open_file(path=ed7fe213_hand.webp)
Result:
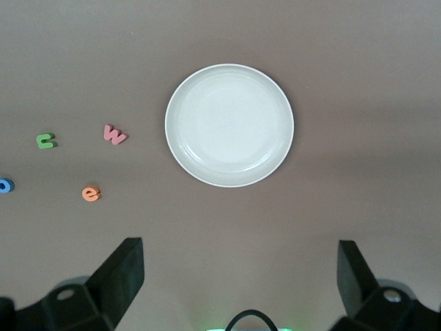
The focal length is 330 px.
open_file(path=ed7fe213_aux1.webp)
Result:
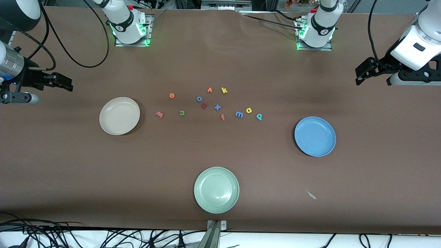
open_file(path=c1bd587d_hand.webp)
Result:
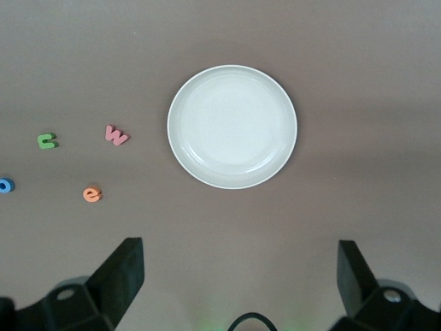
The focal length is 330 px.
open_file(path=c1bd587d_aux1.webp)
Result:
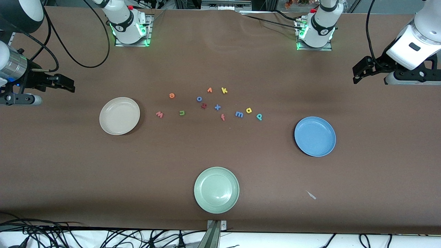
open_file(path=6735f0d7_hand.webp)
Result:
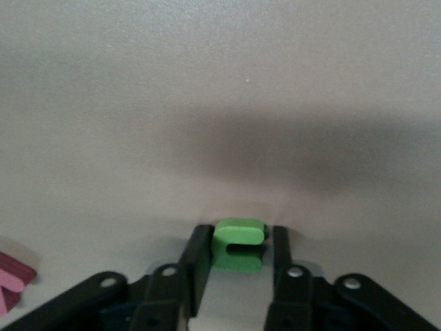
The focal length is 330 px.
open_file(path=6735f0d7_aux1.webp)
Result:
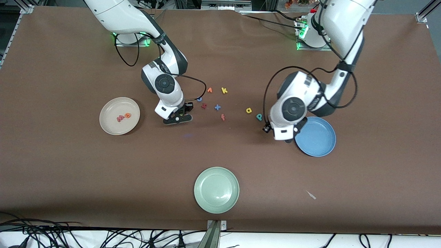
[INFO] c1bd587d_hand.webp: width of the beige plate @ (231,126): 19.9 cm
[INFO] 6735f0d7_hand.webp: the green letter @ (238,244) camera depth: 15.7 cm
